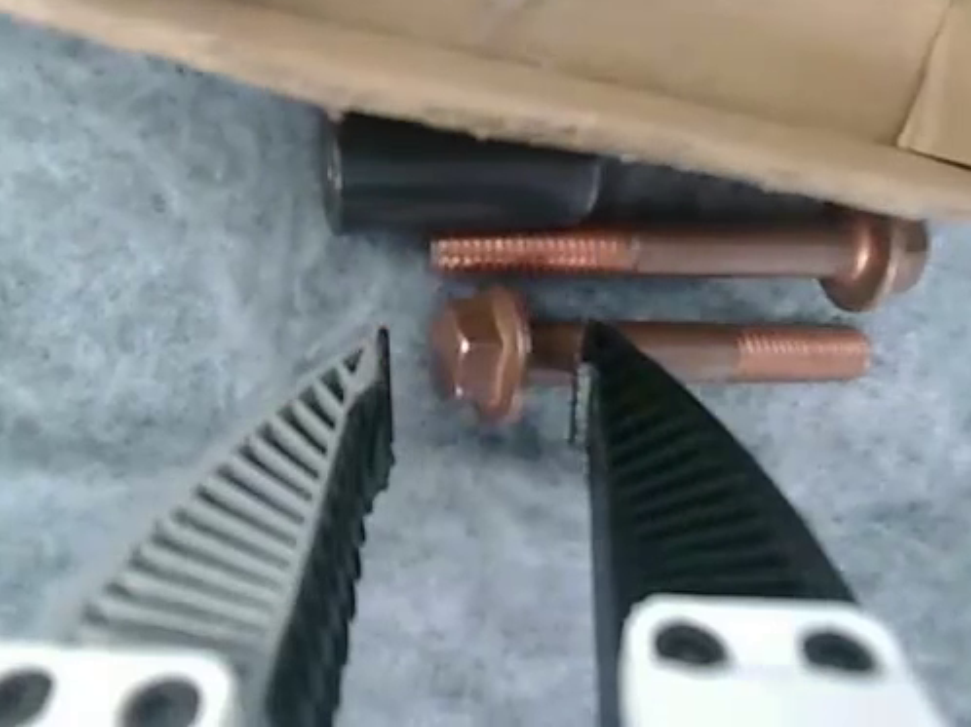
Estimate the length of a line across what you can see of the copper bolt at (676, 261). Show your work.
Actual span ≈ 7.4 cm
Edge pixels: (431, 261), (925, 261)
Apparent span = 925 - 431 = 494 px
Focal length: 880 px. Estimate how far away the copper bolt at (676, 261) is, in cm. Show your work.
Distance from the camera = focal length * actual span / apparent span = 880 * 7.4 / 494 = 13.2 cm
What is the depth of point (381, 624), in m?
0.143
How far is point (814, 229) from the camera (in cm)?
13.4
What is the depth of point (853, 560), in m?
0.166
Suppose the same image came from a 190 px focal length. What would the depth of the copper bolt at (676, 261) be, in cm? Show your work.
Distance from the camera = focal length * actual span / apparent span = 190 * 7.4 / 494 = 2.8 cm
